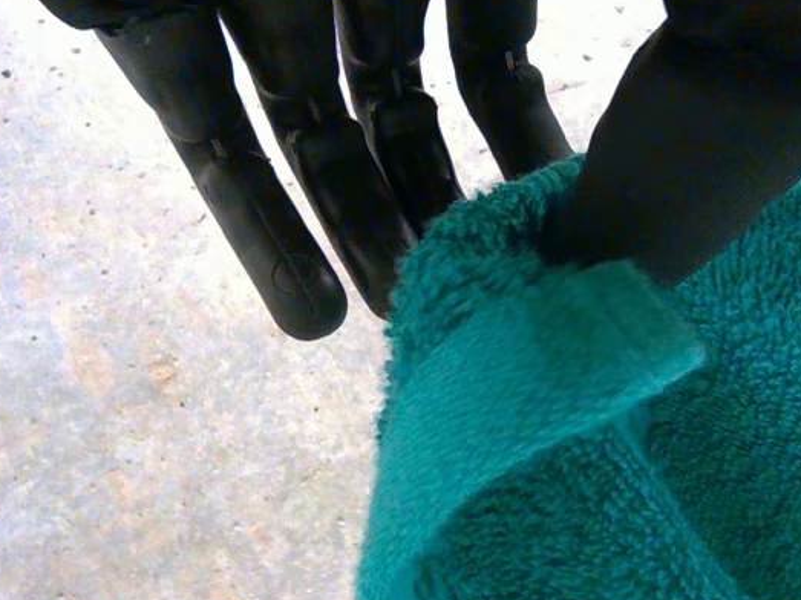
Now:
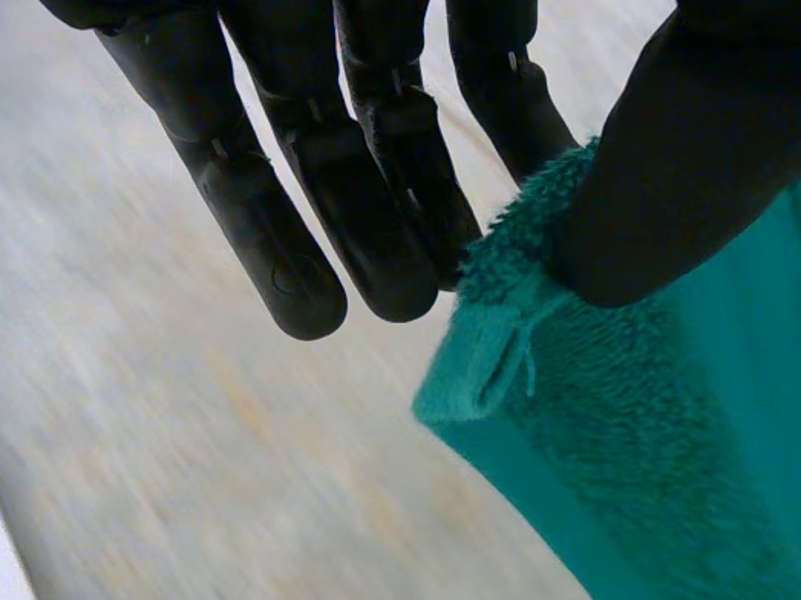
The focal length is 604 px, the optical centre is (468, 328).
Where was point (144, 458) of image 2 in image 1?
out of view
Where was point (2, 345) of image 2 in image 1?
out of view
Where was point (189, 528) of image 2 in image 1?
out of view
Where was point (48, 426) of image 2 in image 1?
out of view
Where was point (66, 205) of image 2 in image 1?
out of view
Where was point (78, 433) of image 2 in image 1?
out of view
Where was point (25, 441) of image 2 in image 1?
out of view
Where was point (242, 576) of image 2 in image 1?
out of view
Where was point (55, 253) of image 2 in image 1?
out of view
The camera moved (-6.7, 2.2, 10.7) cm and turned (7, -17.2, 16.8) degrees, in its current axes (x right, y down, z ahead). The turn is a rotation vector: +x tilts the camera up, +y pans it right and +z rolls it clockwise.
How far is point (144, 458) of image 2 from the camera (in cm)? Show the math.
Same point in image 1: out of view, so can't triangulate
Depth ≈ 53.6 cm
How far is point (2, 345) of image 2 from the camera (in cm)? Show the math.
Same point in image 1: out of view, so can't triangulate
Depth ≈ 59.1 cm
